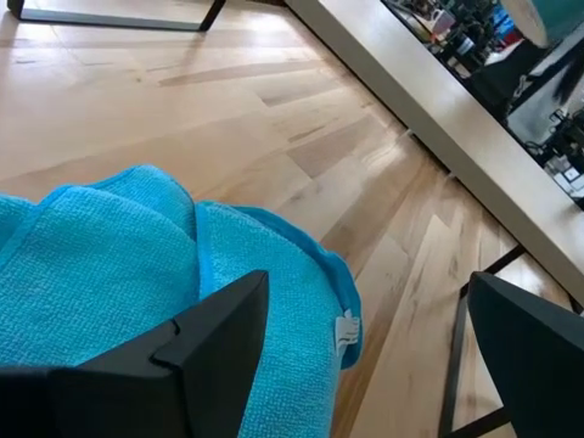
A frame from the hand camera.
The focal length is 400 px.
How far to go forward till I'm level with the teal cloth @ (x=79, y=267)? 6.2 centimeters
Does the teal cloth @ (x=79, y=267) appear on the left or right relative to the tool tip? Left
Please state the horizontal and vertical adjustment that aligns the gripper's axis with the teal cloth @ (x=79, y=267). Left 12.8 centimeters, then down 2.3 centimeters
